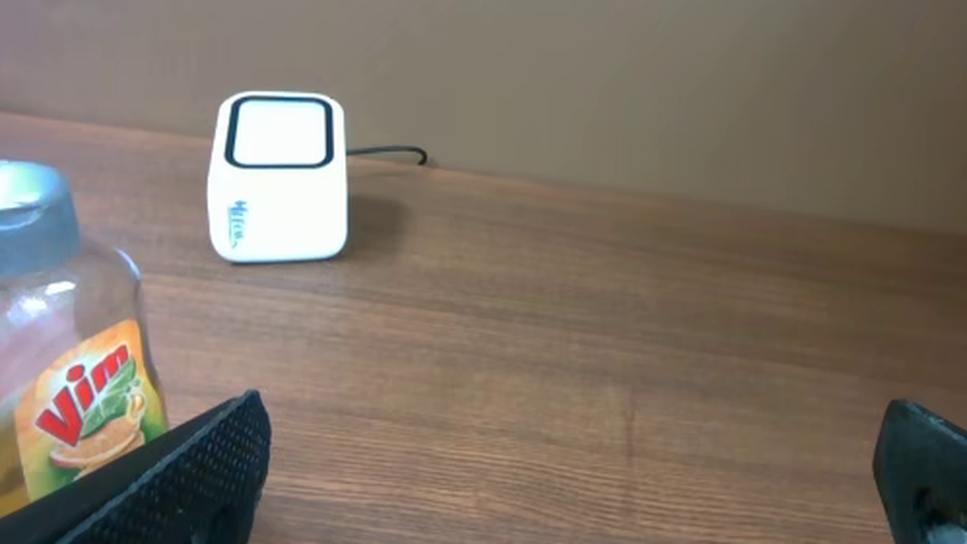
**The bottle, left or right of the fingertips, and how much (centimetres)?**
left 16.4 cm

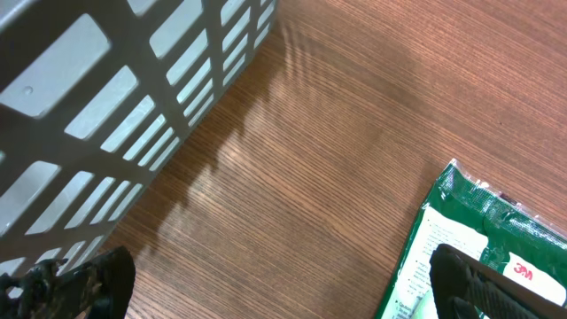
**The grey basket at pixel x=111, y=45, left or right of the fingertips, and how much (centimetres)?**
left 5.0 cm

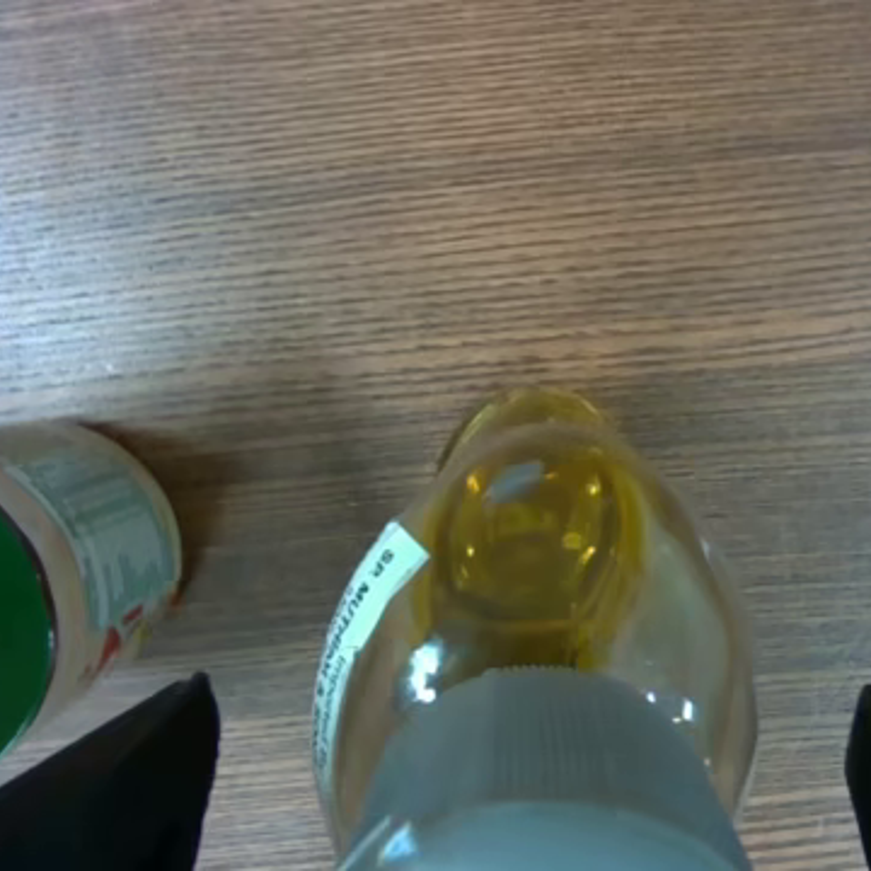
**The green-lidded jar at pixel x=10, y=518, left or right of the fingertips, and how much (centimetres)?**
left 9.5 cm

